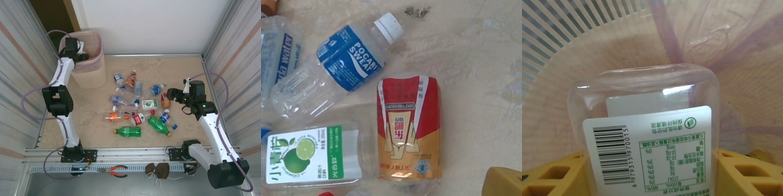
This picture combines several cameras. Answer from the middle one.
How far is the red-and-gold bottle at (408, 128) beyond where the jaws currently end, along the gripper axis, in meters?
Approximately 0.118 m.
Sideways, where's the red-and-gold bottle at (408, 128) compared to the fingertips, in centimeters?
Right: 3.9 cm.
